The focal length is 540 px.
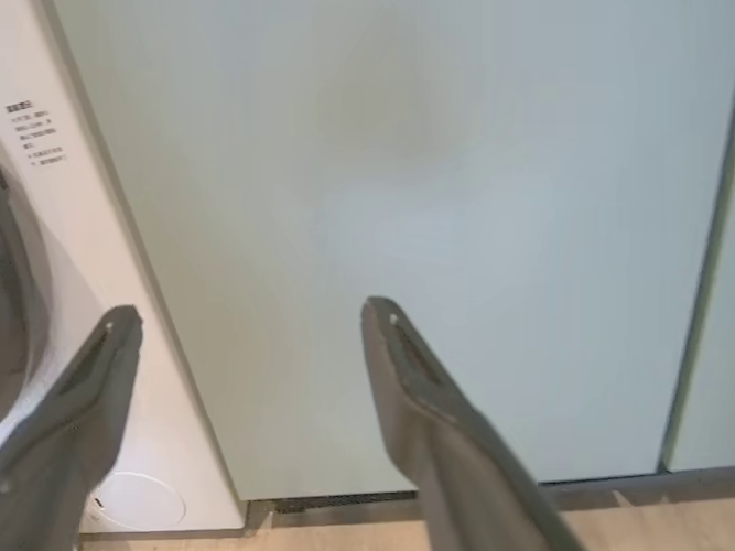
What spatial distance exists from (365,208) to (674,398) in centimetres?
32.5

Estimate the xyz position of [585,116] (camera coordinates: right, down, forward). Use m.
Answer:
(0.135, -0.101, 0.368)

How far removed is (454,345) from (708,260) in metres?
0.19

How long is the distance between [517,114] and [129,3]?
0.25 m

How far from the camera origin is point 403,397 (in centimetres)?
8.9

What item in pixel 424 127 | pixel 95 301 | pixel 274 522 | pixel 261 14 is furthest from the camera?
pixel 274 522

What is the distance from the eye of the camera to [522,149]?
37.6 centimetres

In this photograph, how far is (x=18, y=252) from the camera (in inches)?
13.44

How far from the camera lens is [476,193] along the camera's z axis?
0.39 meters

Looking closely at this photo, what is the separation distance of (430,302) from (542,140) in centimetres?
14.2

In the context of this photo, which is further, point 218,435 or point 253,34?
point 218,435

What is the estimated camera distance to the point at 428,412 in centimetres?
8.5

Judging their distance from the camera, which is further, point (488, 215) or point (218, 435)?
point (218, 435)

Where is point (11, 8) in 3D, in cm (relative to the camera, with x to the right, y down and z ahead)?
(-21.5, -16.4, 28.4)

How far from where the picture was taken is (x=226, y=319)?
0.43 m

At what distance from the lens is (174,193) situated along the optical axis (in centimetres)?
36.5

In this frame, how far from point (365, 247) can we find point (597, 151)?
0.16m

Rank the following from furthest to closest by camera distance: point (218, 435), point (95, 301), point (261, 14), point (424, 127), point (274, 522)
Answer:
1. point (274, 522)
2. point (218, 435)
3. point (95, 301)
4. point (424, 127)
5. point (261, 14)

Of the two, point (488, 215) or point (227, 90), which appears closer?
point (227, 90)

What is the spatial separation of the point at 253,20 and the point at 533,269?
26.7 centimetres

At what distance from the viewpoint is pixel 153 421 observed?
489mm

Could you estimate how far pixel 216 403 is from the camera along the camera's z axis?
479 millimetres

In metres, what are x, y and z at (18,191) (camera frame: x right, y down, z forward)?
(-0.253, -0.061, 0.349)
